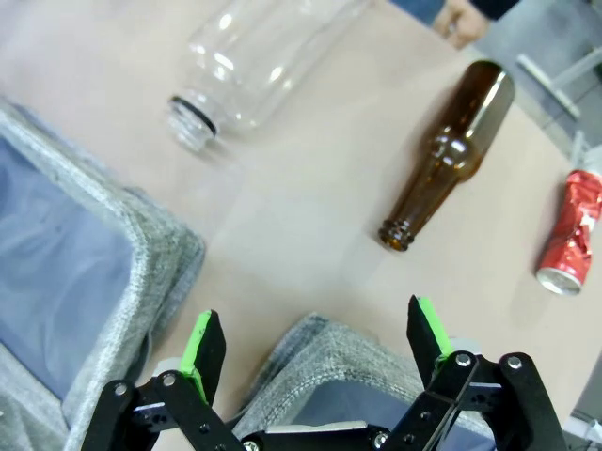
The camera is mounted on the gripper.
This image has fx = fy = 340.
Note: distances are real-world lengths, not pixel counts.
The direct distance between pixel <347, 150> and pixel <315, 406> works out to 20.5 cm.
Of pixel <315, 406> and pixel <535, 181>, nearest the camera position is pixel <315, 406>.
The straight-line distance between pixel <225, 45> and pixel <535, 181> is 32.8 cm.
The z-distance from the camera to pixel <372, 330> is 25.8 cm.
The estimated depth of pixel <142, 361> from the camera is 20.2 cm.
